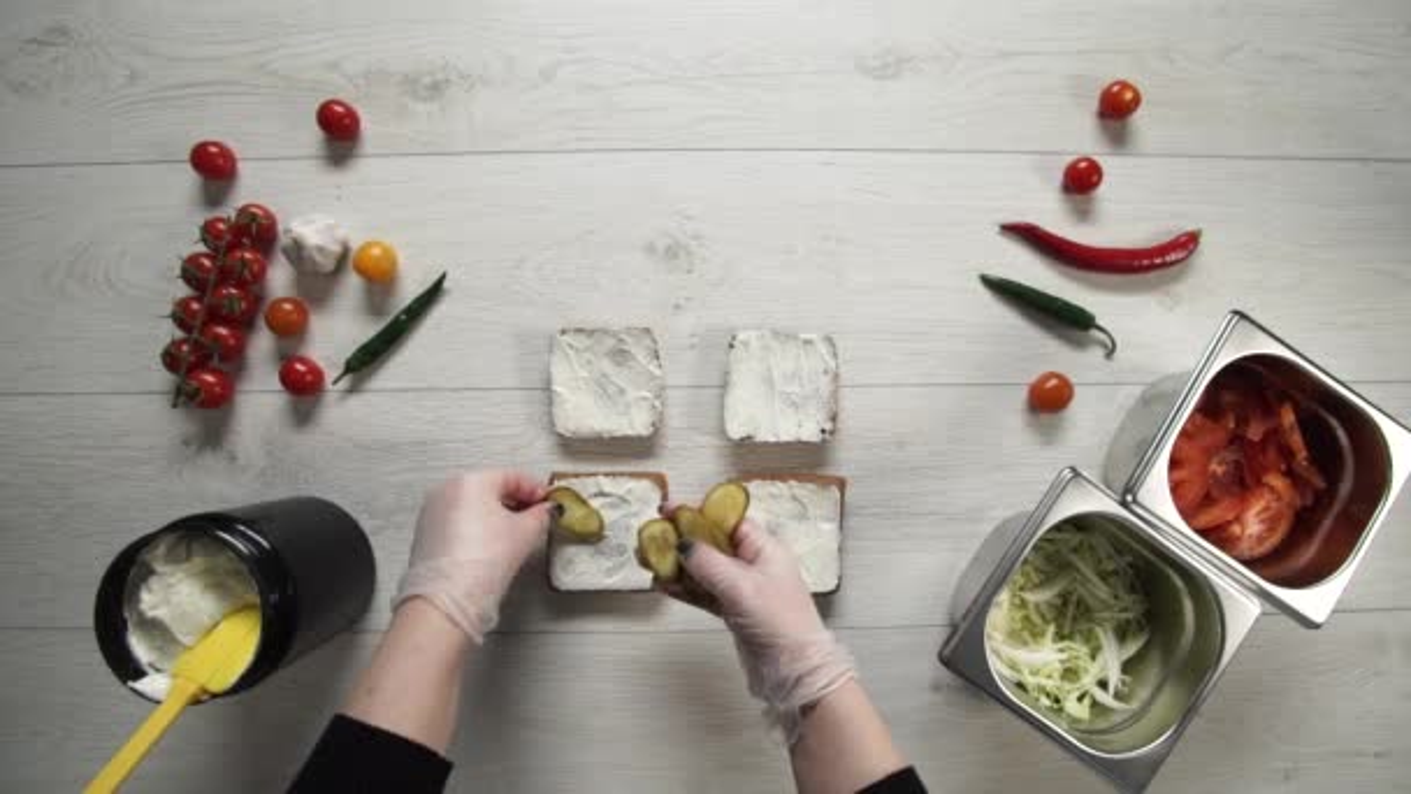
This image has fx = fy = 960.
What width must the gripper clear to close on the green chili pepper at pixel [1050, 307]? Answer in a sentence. The green chili pepper at pixel [1050, 307] is roughly 1.9 cm across.
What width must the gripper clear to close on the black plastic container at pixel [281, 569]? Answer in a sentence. The black plastic container at pixel [281, 569] is roughly 11.2 cm across.
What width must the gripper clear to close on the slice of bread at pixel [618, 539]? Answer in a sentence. The slice of bread at pixel [618, 539] is roughly 10.4 cm across.
